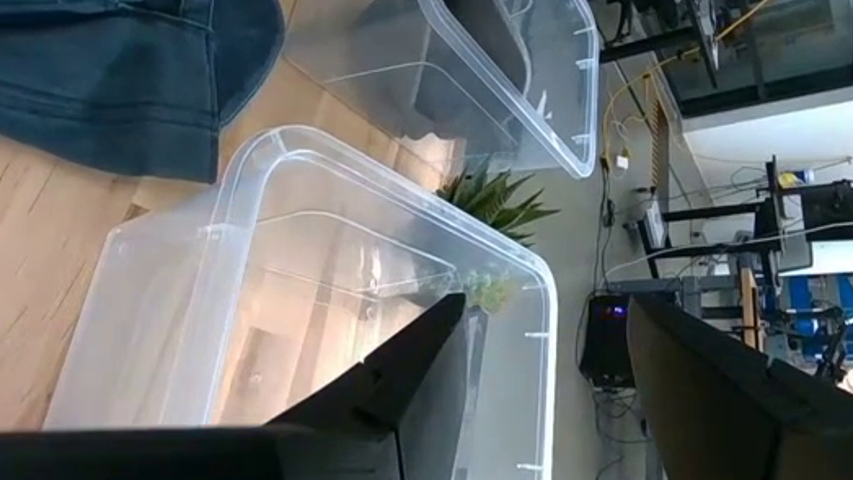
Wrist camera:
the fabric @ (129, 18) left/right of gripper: left
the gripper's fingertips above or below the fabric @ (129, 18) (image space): below
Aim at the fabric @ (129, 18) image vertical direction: up
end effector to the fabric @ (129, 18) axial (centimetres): 20.3
